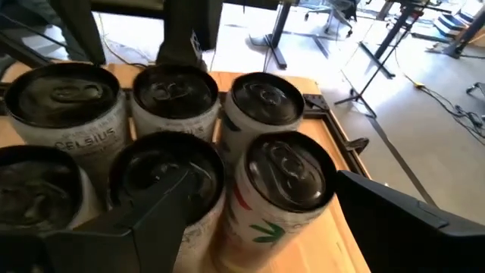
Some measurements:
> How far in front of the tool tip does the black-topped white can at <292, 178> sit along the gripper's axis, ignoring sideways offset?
0.022 meters
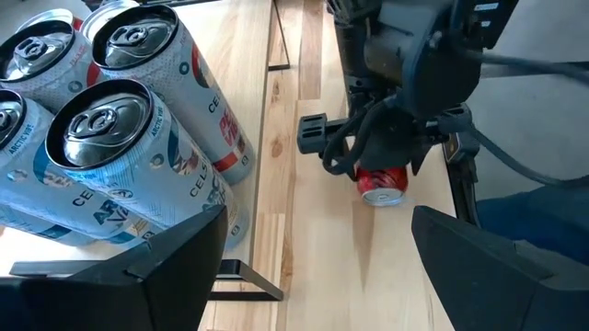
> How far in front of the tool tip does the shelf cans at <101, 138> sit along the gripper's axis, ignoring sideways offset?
0.035 meters
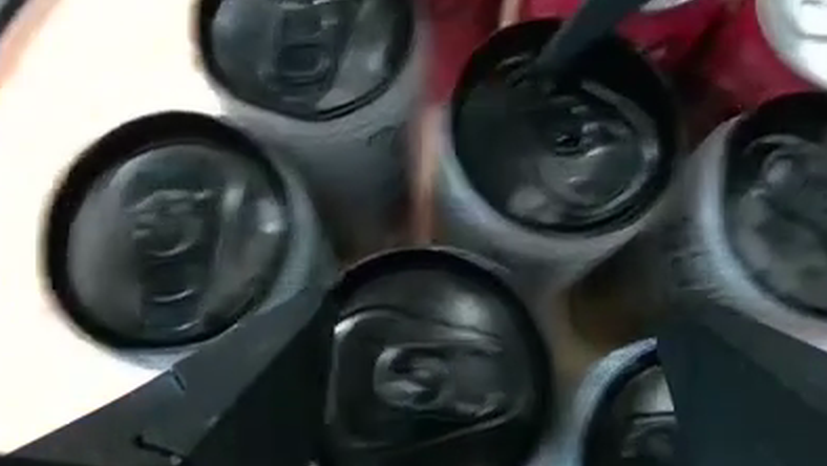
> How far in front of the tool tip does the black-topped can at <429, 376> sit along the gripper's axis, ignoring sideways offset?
0.018 meters
